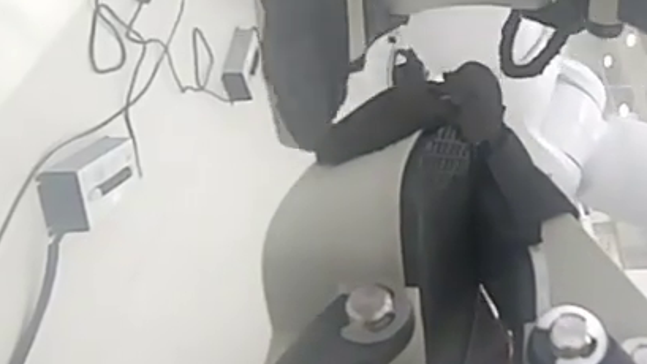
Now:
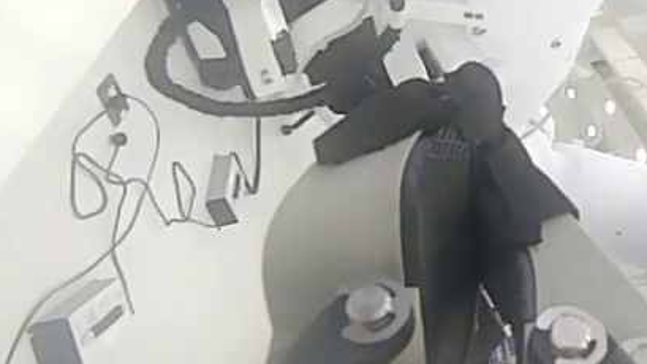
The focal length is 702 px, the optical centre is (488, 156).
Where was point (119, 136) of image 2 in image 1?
out of view
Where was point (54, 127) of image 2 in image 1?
out of view
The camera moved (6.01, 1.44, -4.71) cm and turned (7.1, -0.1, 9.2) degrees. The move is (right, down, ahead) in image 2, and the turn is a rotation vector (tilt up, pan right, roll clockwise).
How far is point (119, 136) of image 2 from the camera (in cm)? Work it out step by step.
Match in image 1: out of view, so can't triangulate
Estimated depth ~ 190.5 cm
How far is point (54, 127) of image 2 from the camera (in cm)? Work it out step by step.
Match in image 1: out of view, so can't triangulate
Estimated depth ~ 163.1 cm
